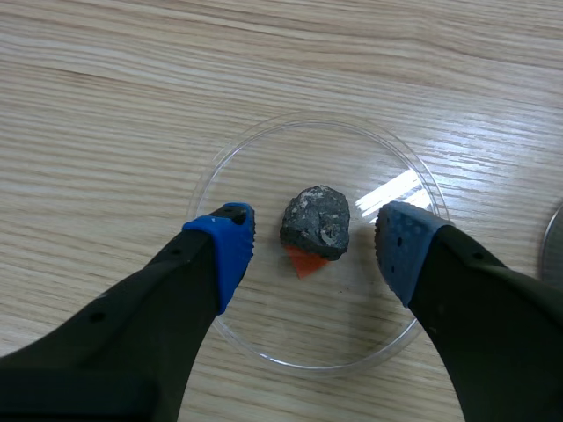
The spot at (392, 90) and the mineral at (316, 222) are 7.0 cm apart.
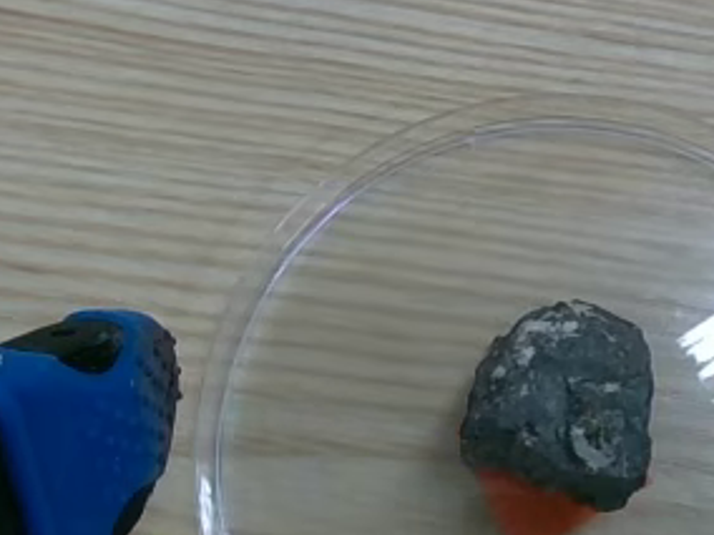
The spot at (418, 182) and the dark grey mineral at (561, 400) are 4.2 cm apart.
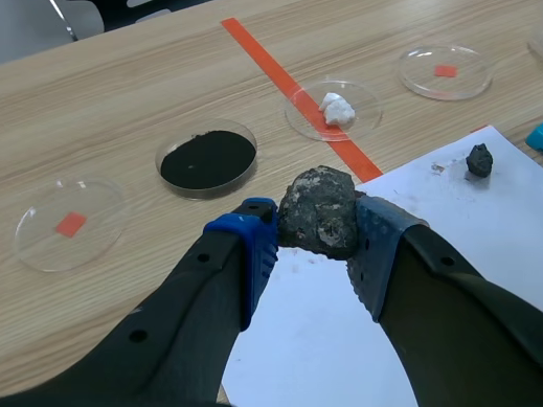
The spot at (493, 331) and the rough grey mineral at (319, 209) are 6.8 cm apart.
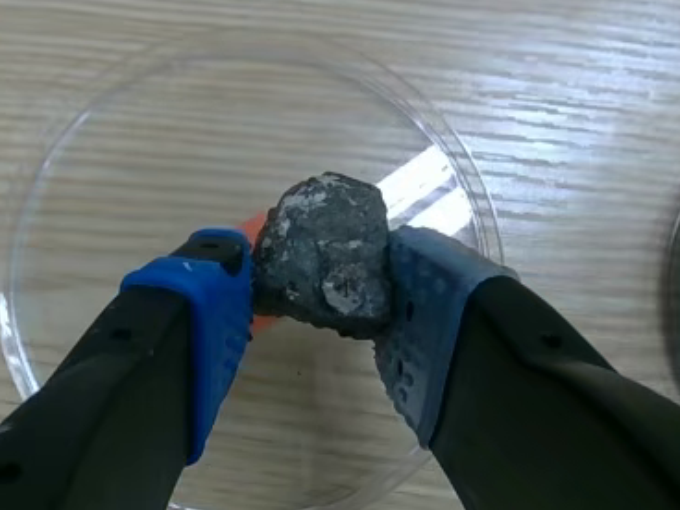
The spot at (640, 357) and the mineral at (326, 254) are 6.5 cm apart.
